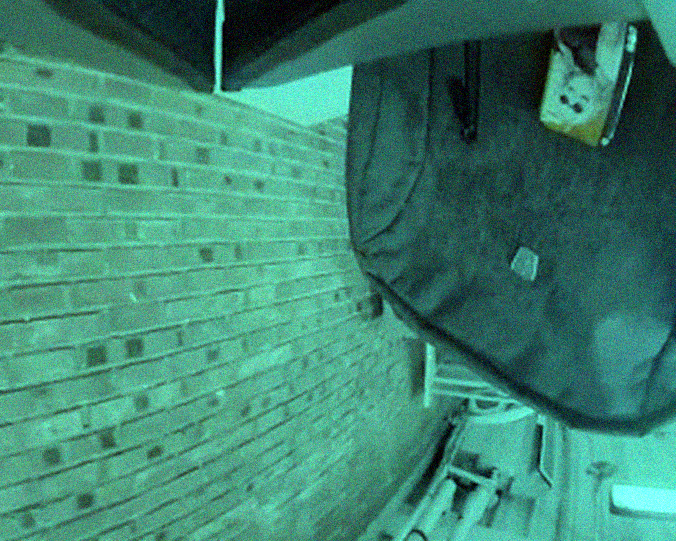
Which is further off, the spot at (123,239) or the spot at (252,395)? the spot at (252,395)
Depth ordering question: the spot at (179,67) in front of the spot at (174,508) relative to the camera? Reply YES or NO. YES
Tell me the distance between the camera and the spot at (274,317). approximately 91.7 centimeters
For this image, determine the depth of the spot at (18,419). approximately 36.3 centimeters
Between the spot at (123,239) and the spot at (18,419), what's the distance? approximately 38.5 centimeters
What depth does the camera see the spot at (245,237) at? approximately 82.8 centimeters
